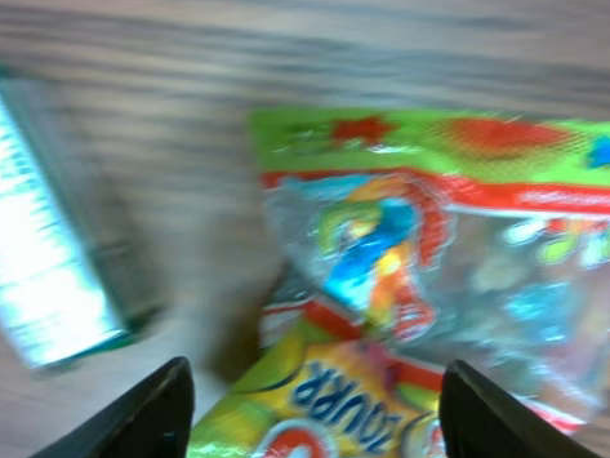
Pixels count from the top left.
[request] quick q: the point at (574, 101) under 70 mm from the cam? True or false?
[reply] false
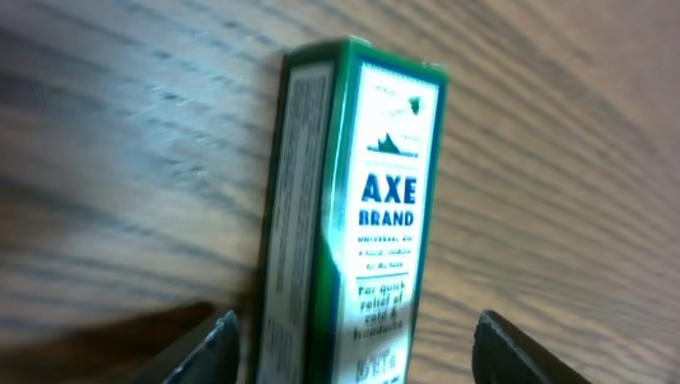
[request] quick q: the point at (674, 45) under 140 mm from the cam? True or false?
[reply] false
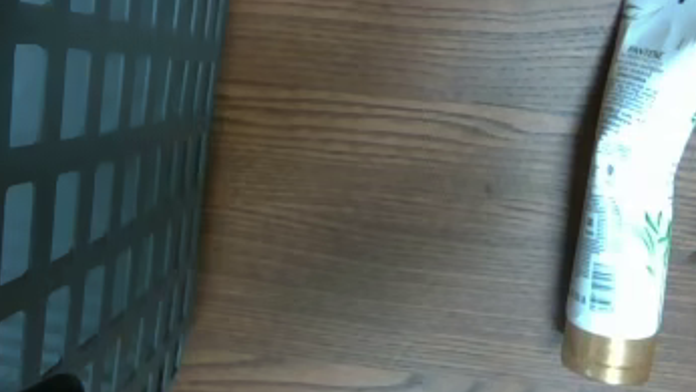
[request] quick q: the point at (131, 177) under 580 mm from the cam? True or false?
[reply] true
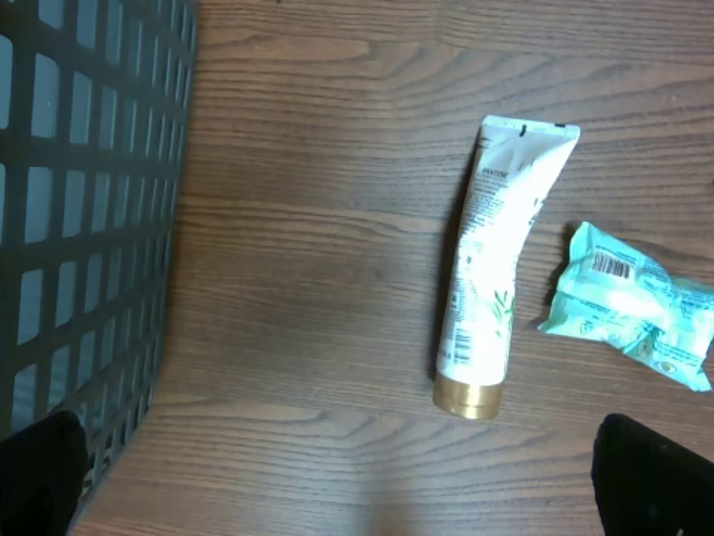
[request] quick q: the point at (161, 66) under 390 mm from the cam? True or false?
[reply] true
